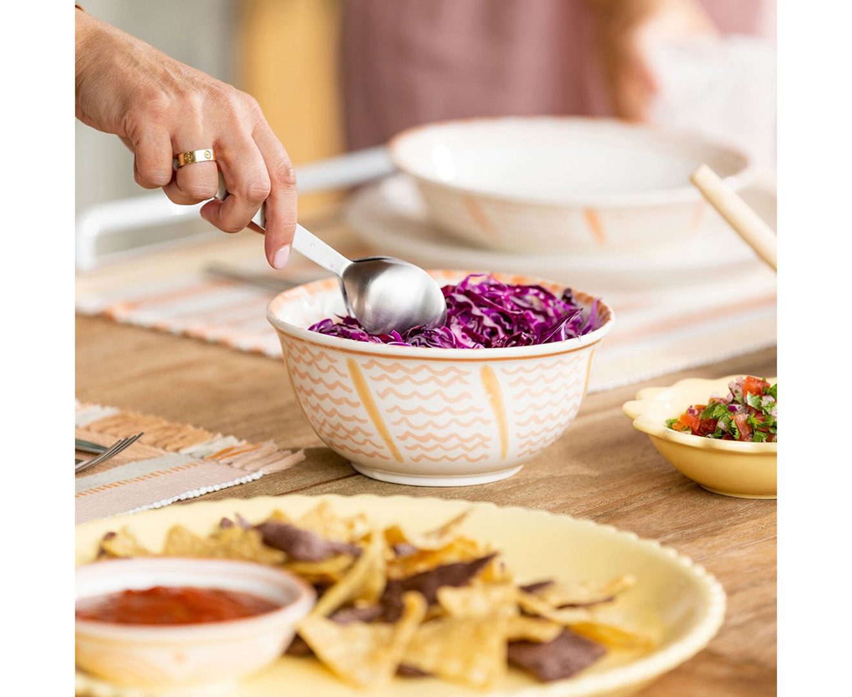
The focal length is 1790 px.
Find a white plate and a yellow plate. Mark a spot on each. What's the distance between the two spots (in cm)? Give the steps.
White plate: at (593, 273), depth ≈ 110.1 cm
Yellow plate: at (521, 551), depth ≈ 71.2 cm
Difference in the image plane ≈ 14.3 cm
Depth difference = 110.1 - 71.2 = 38.9 cm
Total distance = √(difference in the image plane² + depth difference²) = √(14.3² + 38.9²) = 41.4 cm
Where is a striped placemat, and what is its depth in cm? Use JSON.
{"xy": [244, 303], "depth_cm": 112.5}
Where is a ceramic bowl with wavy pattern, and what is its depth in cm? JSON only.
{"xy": [433, 393], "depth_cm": 78.9}
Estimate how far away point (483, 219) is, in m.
1.108
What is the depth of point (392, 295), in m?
0.833
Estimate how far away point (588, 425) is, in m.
0.901
